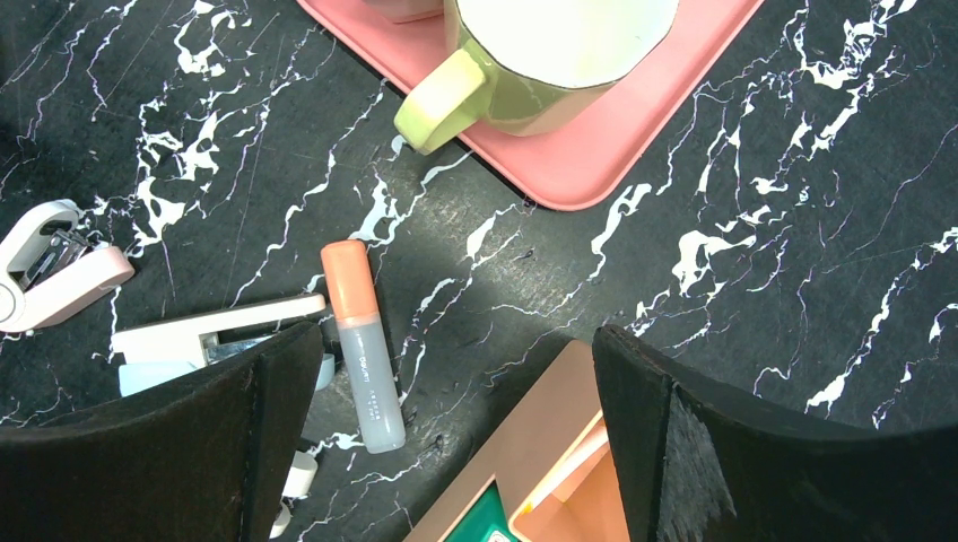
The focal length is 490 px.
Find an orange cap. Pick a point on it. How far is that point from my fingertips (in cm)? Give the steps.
Where the fingertips would meet: pixel (454, 334), depth: about 14.9 cm
Orange cap: pixel (350, 281), depth: about 25.9 cm
Ahead = object depth - fingertip depth = 25.9 - 14.9 = 11.0 cm
Right of the fingertips: about -6.0 cm
Down from the fingertips: about -1.5 cm
Straight-line distance = sqrt(ahead^2 + right^2 + down^2) = sqrt(11.0^2 + (-6.0)^2 + (-1.5)^2) = 12.6 cm
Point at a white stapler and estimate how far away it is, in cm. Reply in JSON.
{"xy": [50, 272], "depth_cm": 24.3}
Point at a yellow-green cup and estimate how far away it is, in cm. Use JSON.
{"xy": [543, 58], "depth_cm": 16.7}
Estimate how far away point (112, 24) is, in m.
0.258
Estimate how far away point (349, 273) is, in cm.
25.8
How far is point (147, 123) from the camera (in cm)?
26.2
